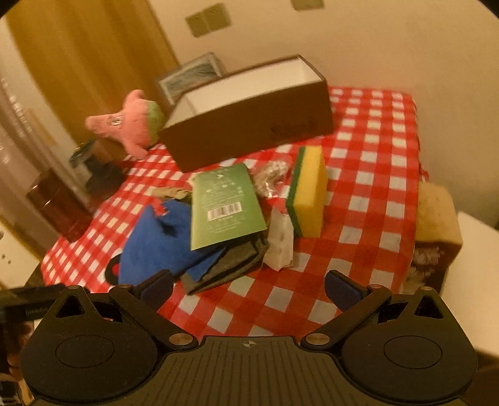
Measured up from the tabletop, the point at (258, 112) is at 8.4 cm.
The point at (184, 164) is 2.0 cm above the tabletop.
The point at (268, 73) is 8.6 cm above the tabletop.
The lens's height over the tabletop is 26.0 cm.
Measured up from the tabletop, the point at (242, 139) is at 3.6 cm.
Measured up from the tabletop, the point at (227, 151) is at 2.0 cm.
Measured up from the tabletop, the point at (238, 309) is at 0.0 cm.
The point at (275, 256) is 1.7 cm above the tabletop.
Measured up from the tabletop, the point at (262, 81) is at 6.8 cm.
